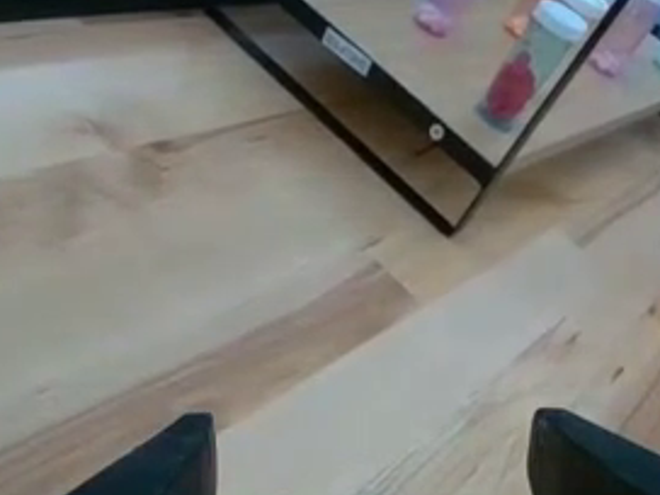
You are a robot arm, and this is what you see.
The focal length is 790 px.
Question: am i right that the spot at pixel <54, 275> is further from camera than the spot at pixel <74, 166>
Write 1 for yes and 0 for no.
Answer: 0

